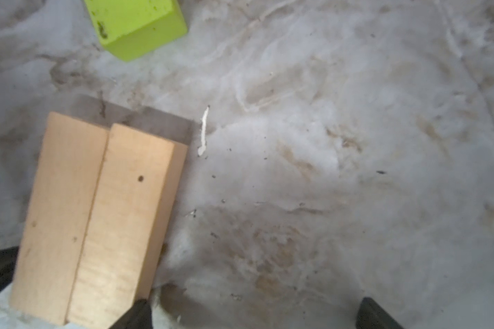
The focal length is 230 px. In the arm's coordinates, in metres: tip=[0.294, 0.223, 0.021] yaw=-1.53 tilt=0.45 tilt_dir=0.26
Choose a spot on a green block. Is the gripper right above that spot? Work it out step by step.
Green block: at (132, 6)
Going straight down, the gripper lands at: (253, 302)
Gap right in the image ≈ -0.041 m
Gap up in the image ≈ 0.107 m
Image right, in the arm's axes = (cos(yaw), sin(yaw)) = (cos(-1.53), sin(-1.53)) = (0.041, -0.999)
Image up, in the arm's axes = (-sin(yaw), cos(yaw)) = (0.999, 0.041)
Move = gap right × image right + gap up × image up = -0.041 × (0.041, -0.999) + 0.107 × (0.999, 0.041) = (0.105, 0.045) m
Goal = tip + move = (0.294, 0.223) + (0.105, 0.045) = (0.399, 0.268) m
Length of the move = √(0.105² + 0.045²) = 0.114 m
Lined up (within 0.02 m)? 0.114 ≥ 0.02, so no
